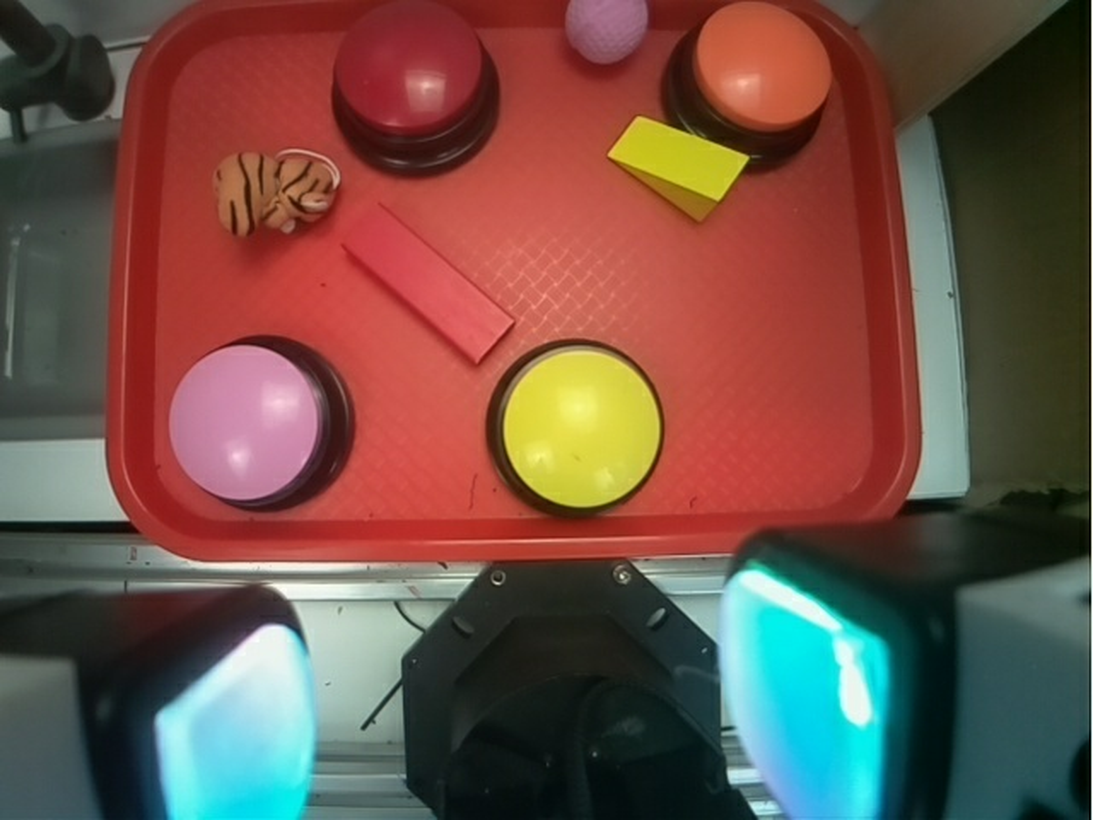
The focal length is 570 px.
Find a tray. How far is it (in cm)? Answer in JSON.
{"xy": [764, 315], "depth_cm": 29.2}
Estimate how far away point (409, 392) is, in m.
0.286
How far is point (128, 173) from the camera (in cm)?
27.5
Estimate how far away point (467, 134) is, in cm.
27.7
